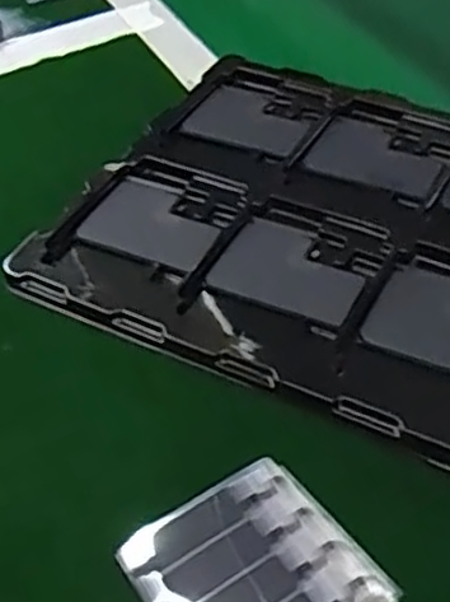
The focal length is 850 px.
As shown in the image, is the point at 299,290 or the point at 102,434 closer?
the point at 102,434

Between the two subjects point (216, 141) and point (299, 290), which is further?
point (216, 141)

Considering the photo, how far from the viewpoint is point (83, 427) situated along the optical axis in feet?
1.483

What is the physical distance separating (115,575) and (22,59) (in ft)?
1.591

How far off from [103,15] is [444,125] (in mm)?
330

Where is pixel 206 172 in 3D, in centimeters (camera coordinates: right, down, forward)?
(-1.3, -8.8, 57.6)

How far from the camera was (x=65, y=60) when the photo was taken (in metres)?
0.721

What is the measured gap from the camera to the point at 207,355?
467 millimetres

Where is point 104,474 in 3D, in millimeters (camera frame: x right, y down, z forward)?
(-61, 88, 432)

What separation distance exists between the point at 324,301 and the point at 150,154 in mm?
180

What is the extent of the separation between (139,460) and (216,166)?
0.231 m

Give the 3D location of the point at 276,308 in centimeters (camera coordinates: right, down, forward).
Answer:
(3.0, 0.4, 48.6)

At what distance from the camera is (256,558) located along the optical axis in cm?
38.9

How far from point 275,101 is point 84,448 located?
1.070ft

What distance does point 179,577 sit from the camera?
0.385m

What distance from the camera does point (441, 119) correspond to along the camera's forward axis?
61.3 cm

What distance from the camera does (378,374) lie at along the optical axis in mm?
458

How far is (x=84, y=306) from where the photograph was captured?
497 mm

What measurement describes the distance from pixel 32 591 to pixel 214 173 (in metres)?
0.296

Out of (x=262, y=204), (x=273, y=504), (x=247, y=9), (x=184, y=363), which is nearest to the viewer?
(x=273, y=504)

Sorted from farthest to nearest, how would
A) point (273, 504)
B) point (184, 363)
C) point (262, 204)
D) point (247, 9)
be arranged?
1. point (247, 9)
2. point (262, 204)
3. point (184, 363)
4. point (273, 504)

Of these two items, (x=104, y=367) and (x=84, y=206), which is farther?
(x=84, y=206)

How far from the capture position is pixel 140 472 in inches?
17.00
